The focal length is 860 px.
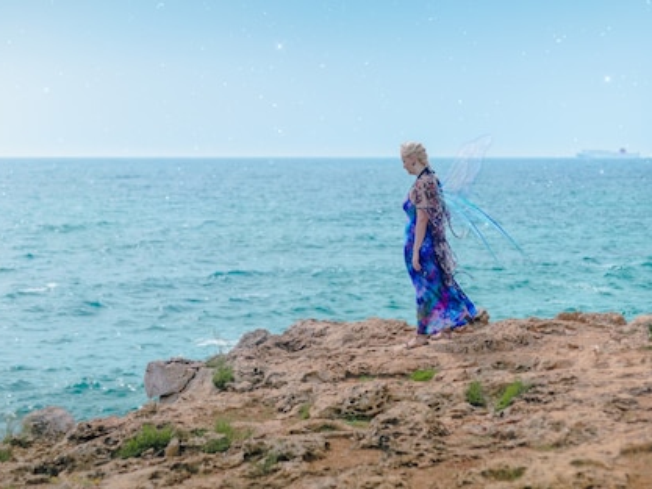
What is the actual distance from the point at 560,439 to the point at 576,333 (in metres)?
3.71

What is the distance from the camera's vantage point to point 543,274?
95.9ft

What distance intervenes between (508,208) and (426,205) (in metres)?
55.2

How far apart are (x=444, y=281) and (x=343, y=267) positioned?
68.0 ft

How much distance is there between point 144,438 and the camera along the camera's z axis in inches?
265

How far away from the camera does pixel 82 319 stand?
70.4ft

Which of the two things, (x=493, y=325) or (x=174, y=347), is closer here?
(x=493, y=325)

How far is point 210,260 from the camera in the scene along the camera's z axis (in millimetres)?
33410

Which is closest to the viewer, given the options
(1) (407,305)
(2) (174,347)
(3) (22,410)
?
(3) (22,410)

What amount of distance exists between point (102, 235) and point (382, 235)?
14524mm

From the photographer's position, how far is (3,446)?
7.55 m

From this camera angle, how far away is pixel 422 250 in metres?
9.27

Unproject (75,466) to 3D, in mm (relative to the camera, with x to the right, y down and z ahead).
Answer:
(-1957, 1737, 6623)

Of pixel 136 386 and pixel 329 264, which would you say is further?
pixel 329 264

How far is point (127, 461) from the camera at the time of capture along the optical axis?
6492mm

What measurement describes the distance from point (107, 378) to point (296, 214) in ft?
133

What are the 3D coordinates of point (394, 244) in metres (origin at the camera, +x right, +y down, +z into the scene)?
(3.03, 0.00, 37.93)

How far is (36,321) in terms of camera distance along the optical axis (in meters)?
21.6

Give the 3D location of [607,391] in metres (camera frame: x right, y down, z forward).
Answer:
(2.25, 1.18, 6.94)

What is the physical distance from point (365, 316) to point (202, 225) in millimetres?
28681

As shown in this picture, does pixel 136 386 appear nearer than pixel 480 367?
No

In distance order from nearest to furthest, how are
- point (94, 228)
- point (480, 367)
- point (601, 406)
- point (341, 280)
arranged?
1. point (601, 406)
2. point (480, 367)
3. point (341, 280)
4. point (94, 228)

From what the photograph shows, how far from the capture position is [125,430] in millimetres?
7092
